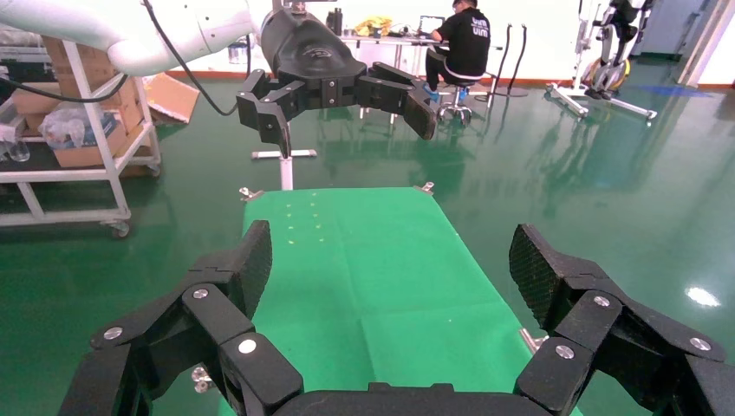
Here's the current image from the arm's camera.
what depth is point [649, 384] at 9.2 cm
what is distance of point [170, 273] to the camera 158.6 cm
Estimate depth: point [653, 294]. 168.4 cm
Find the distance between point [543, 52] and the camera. 387.5 cm
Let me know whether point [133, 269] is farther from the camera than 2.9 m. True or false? false
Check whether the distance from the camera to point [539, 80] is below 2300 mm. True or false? false
